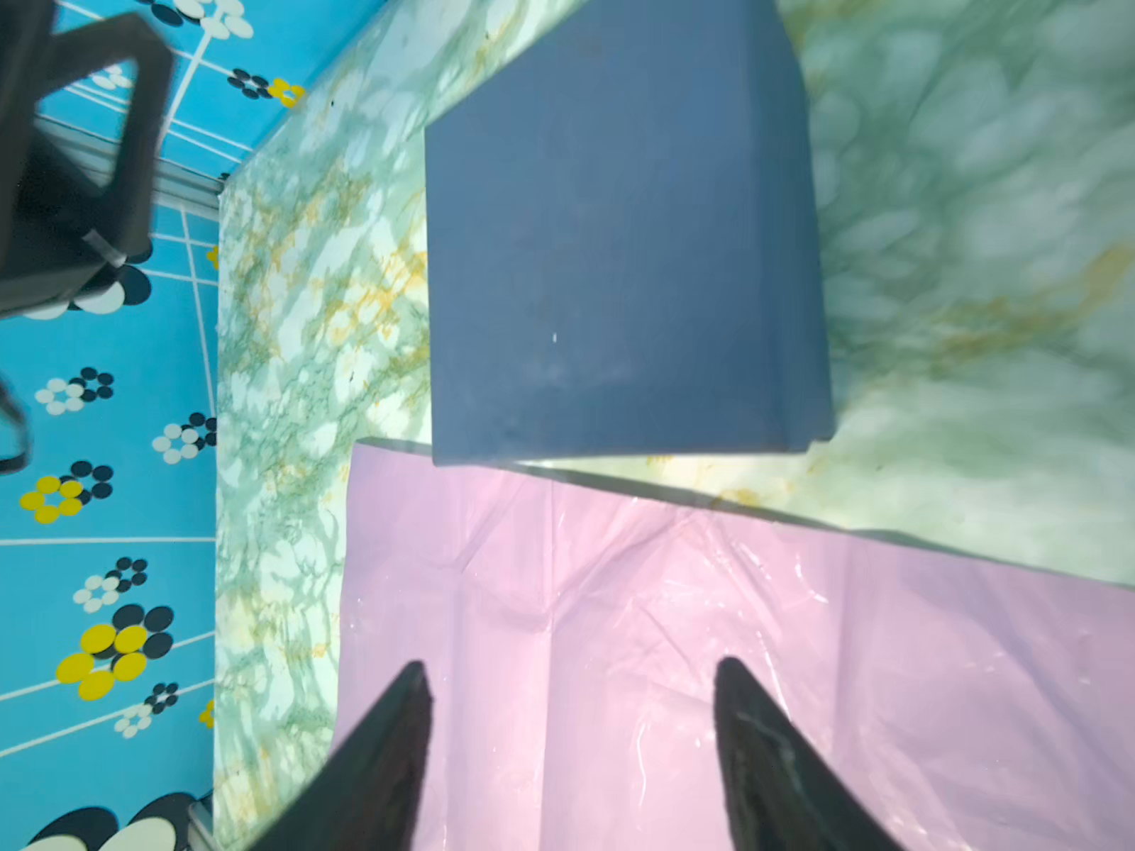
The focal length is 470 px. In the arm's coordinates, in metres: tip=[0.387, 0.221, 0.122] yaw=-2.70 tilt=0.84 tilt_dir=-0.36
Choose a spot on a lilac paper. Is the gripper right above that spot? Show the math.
Lilac paper: at (999, 698)
Spot straight below the gripper: (746, 577)
Error right in the image ~ 0.072 m
Error up in the image ~ -0.024 m
Image right, in the arm's axes = (cos(yaw), sin(yaw)) = (cos(-2.70), sin(-2.70)) = (-0.904, -0.427)
Image up, in the arm's axes = (-sin(yaw), cos(yaw)) = (0.427, -0.904)
Move = error right * image right + error up * image up = 0.072 * (-0.904, -0.427) + (-0.024) * (0.427, -0.904) = (-0.075, -0.009) m
Goal = tip + move = (0.387, 0.221) + (-0.075, -0.009) = (0.312, 0.212) m
Distance to move = sqrt((-0.075)**2 + (-0.009)**2) = 0.076 m
Lined up (within 0.02 m)? 0.076 >= 0.02, so no
